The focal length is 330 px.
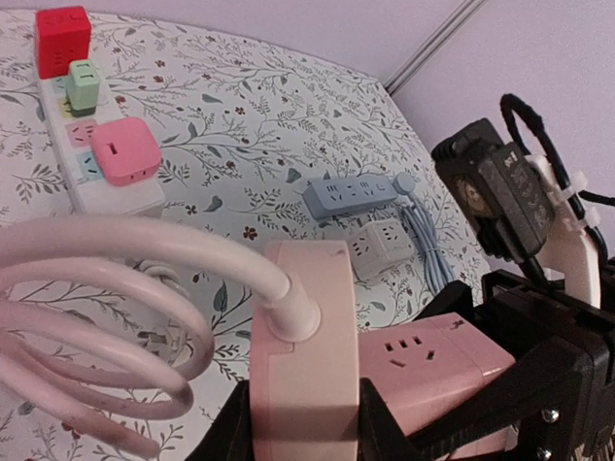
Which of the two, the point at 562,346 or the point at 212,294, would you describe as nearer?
the point at 562,346

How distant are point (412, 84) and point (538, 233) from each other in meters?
0.864

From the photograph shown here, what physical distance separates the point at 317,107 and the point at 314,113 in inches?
0.89

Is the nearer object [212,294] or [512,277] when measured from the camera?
[512,277]

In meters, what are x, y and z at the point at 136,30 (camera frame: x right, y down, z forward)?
(-0.273, -0.320, 0.415)

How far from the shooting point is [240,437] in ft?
0.224

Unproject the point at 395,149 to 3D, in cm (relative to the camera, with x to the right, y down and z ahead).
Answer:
(18.3, -16.7, 65.7)

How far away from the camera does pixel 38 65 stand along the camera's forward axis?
0.240m

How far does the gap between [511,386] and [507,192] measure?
66 millimetres

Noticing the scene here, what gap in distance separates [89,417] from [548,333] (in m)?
0.152

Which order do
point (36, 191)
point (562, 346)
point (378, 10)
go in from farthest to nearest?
point (378, 10) > point (36, 191) > point (562, 346)

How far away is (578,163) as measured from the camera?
20.68 inches

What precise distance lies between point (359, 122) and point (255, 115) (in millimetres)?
254

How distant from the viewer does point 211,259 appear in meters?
0.055

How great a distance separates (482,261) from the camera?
643mm

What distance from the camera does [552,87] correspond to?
0.543 metres

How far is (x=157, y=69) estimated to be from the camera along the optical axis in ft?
1.307

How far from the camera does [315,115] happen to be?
1.811ft

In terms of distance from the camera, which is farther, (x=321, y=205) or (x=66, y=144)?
(x=321, y=205)

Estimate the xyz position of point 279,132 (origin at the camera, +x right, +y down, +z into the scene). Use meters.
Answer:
(-0.041, -0.144, 0.470)

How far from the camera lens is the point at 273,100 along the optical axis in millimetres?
507

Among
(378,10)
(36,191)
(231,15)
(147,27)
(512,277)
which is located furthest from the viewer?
(378,10)
